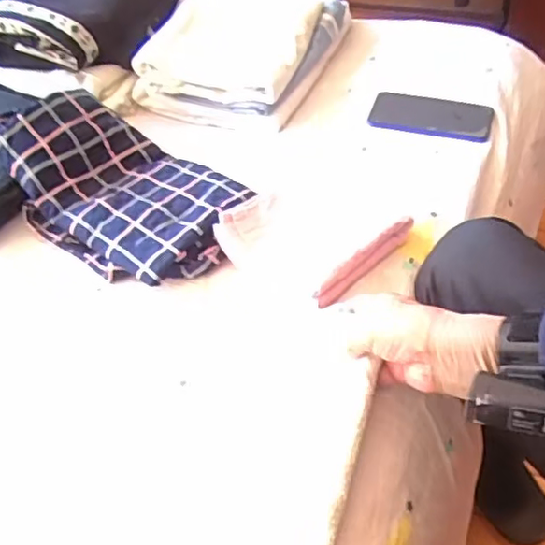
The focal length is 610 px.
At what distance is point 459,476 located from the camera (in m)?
0.57

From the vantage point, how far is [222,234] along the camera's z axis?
2.217ft

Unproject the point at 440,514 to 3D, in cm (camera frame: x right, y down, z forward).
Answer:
(15.3, 22.0, 54.6)

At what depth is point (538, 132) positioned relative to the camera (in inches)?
34.81

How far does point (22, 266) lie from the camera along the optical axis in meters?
0.76

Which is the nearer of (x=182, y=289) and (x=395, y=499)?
(x=395, y=499)

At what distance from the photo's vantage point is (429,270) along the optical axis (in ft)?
1.81

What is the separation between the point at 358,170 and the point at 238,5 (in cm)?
44.2

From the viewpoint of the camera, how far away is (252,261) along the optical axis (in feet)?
2.19

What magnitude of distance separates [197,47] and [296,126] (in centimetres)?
41.7

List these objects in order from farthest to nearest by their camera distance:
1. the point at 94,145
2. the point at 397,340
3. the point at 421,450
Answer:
the point at 94,145 → the point at 421,450 → the point at 397,340

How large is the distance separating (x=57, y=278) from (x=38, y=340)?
8.1 cm

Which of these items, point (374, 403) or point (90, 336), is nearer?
point (374, 403)

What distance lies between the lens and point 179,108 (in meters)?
0.89

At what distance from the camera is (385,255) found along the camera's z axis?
64.9 centimetres

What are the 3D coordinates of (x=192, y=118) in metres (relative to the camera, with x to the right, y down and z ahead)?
(-0.117, -0.225, 0.903)

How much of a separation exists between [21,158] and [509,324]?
0.60 m

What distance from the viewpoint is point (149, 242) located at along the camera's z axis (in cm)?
68.7

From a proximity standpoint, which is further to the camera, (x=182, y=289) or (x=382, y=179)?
(x=382, y=179)

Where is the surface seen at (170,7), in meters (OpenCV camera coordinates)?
(-0.195, -0.506, 1.190)

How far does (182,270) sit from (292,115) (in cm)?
35.3

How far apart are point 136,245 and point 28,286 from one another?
164 millimetres

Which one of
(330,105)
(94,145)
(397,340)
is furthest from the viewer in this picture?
(330,105)
